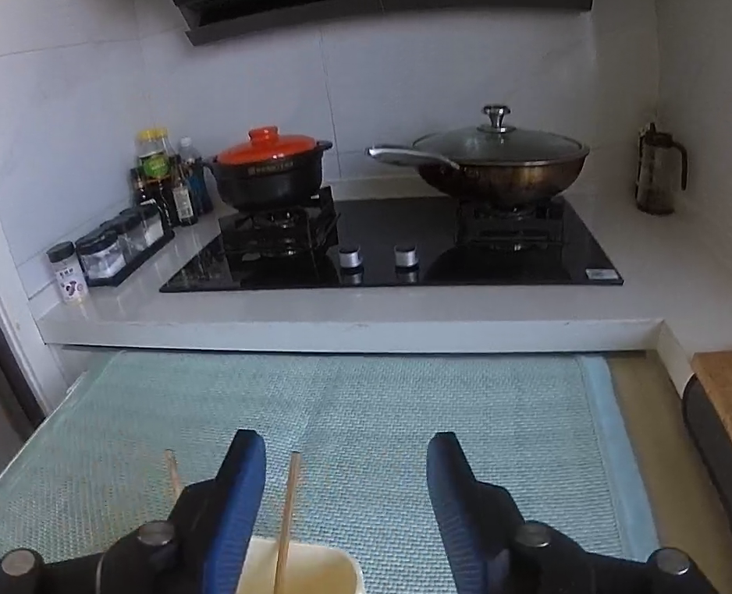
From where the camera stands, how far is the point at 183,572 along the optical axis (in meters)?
0.07

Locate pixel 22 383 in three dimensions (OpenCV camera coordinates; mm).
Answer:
(-652, 159, 731)

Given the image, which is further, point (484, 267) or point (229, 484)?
point (484, 267)

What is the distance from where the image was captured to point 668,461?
415 mm

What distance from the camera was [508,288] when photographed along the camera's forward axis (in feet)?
2.16

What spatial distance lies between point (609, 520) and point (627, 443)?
0.351 ft

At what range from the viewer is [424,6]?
0.84 metres

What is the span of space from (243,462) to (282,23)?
3.335 feet

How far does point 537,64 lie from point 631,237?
0.44 m

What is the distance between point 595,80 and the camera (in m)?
0.91

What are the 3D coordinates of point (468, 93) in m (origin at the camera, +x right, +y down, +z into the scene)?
(0.230, -0.450, 0.980)

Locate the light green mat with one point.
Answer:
[430, 423]

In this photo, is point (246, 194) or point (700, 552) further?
point (246, 194)

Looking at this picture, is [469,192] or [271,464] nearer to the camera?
[271,464]

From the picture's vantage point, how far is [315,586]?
10.10 inches

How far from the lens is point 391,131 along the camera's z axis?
105.0 cm

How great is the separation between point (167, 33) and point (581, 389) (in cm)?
116.8

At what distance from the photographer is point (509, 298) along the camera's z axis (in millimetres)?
634
